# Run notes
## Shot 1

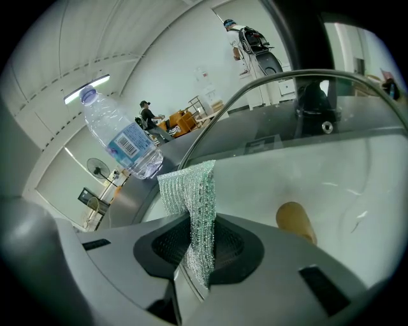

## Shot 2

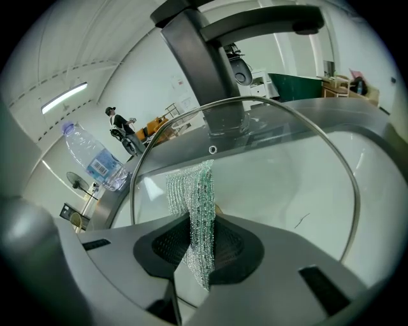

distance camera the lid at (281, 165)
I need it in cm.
10.0 cm

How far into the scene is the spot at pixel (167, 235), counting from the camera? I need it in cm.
6.2 cm

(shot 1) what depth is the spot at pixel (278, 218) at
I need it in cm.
8.5 cm

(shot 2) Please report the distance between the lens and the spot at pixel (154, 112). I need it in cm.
234.4 cm

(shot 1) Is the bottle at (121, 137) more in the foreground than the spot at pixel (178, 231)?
No

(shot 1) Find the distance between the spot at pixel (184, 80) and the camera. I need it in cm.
185.3 cm

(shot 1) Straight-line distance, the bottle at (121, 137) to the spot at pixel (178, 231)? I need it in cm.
14.2 cm

